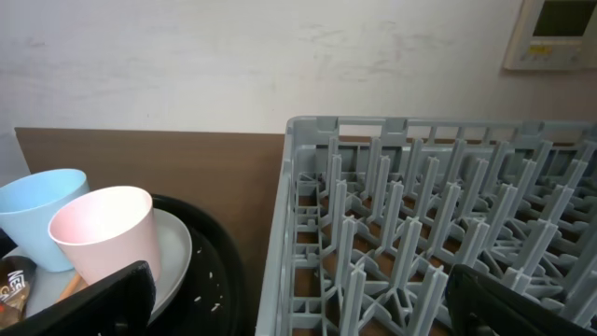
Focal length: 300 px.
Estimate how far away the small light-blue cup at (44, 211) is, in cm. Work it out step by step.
Real size ~ 9.6 cm
Edges: (44, 172), (44, 268)
Size in the image = 268 - 172 = 96 px
Distance from the camera = focal length * real size / size in the image = 300 * 9.6 / 96 = 30.0 cm
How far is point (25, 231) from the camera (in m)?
0.262
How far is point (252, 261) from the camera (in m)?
0.326
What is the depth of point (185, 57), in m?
0.572
